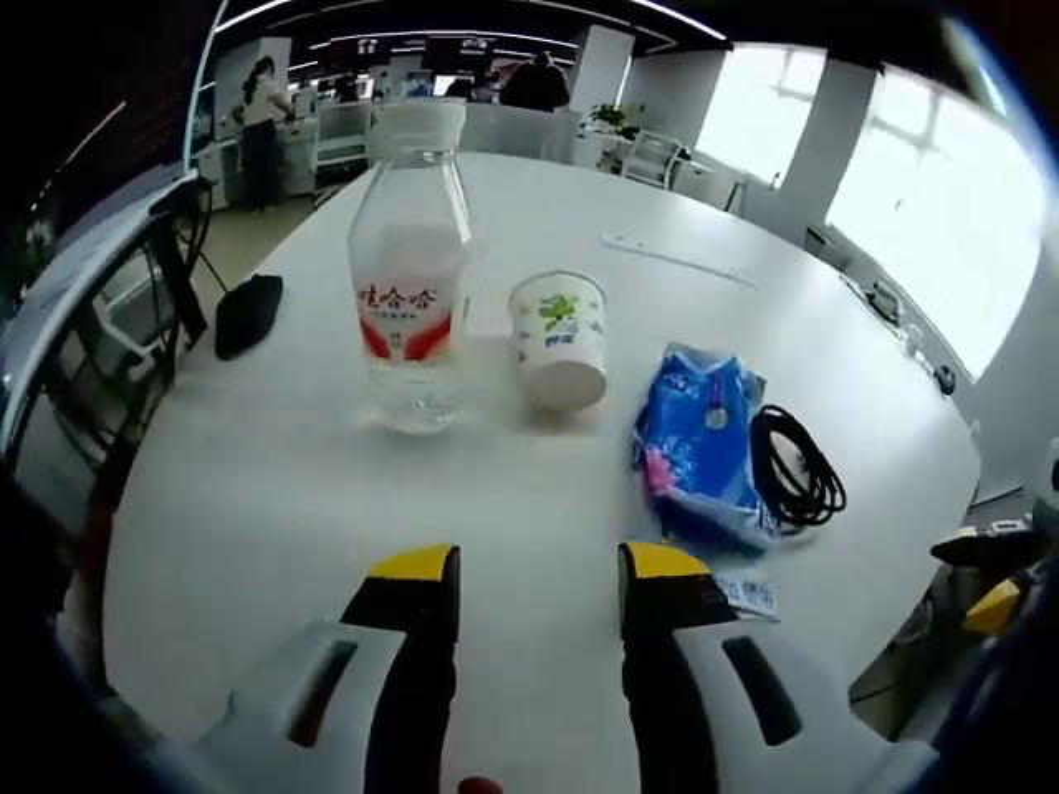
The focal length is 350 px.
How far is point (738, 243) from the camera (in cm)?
68.9
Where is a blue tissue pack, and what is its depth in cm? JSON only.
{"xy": [704, 397], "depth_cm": 23.3}
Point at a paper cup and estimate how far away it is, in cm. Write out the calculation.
Location: (556, 306)
Edge pixels: (516, 342), (603, 340)
Span in the image = sqrt((603 - 516)^2 + (342 - 340)^2) = 87 px
Physical span: about 5.4 cm
Depth = focal length * physical span / span in the image = 350 * 5.4 / 87 = 21.7 cm
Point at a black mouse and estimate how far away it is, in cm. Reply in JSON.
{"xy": [249, 306], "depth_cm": 20.7}
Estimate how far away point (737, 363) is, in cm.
22.6
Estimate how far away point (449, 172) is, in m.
0.110
